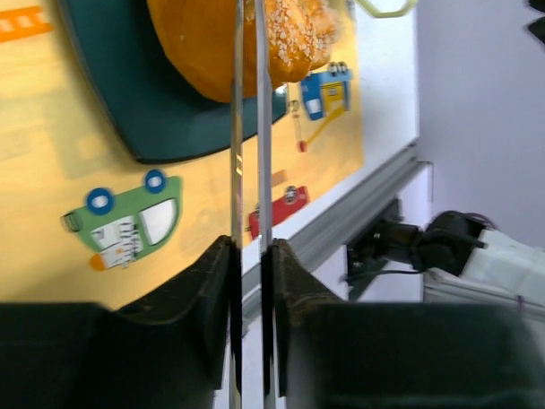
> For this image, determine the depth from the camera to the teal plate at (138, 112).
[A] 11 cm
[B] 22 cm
[B] 22 cm
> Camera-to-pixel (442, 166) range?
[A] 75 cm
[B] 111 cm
[A] 75 cm
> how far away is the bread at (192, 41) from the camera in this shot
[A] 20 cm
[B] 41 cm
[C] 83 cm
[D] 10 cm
[A] 20 cm
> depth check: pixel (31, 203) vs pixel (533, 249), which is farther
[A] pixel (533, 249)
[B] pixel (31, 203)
[A] pixel (533, 249)
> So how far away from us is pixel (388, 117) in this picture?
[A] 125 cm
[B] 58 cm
[B] 58 cm
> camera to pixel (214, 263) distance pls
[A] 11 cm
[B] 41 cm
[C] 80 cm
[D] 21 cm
[A] 11 cm
